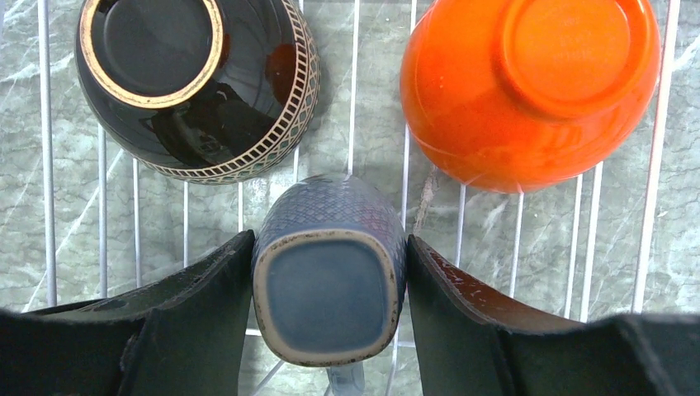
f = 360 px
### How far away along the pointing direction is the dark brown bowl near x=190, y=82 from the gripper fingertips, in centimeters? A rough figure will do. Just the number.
3

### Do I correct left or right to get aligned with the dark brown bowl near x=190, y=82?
left

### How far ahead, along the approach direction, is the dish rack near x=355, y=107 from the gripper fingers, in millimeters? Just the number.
95

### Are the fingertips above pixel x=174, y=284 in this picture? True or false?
true

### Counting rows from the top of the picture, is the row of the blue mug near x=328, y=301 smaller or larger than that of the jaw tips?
larger

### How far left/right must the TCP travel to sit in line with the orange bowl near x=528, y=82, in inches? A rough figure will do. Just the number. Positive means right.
+3

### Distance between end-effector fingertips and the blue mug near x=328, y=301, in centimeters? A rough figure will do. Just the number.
4

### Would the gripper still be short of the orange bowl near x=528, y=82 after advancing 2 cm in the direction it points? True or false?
true

